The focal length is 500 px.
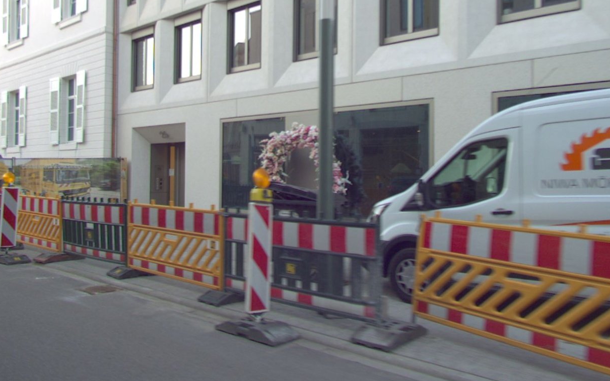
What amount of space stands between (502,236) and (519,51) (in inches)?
246

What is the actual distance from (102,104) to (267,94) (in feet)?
25.9

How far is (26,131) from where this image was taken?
22.1 metres

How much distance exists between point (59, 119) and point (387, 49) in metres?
14.8

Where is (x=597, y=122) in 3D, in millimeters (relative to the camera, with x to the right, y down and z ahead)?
(2834, -655, 5089)

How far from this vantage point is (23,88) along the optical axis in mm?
22043

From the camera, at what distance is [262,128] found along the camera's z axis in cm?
3801

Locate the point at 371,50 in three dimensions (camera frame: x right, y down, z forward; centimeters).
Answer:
(153, -315, 1158)

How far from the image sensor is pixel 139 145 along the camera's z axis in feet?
58.0

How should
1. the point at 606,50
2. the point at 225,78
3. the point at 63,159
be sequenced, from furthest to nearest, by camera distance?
1. the point at 63,159
2. the point at 225,78
3. the point at 606,50

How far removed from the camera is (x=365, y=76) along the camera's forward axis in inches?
453

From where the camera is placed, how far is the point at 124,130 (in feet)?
58.4

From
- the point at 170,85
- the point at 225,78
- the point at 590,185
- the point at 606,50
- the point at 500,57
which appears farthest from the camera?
the point at 170,85

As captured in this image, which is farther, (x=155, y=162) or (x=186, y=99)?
(x=155, y=162)

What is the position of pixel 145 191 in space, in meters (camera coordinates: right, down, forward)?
(-5.76, 0.03, 17.81)

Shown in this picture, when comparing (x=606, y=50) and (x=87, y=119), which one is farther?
(x=87, y=119)

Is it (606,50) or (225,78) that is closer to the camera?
(606,50)

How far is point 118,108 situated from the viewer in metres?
18.1

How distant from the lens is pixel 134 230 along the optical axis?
23.2 ft

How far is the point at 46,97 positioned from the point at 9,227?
46.9 ft

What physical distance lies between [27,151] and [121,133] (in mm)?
7301

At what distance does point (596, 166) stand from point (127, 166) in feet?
51.3

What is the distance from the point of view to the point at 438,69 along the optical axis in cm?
1043
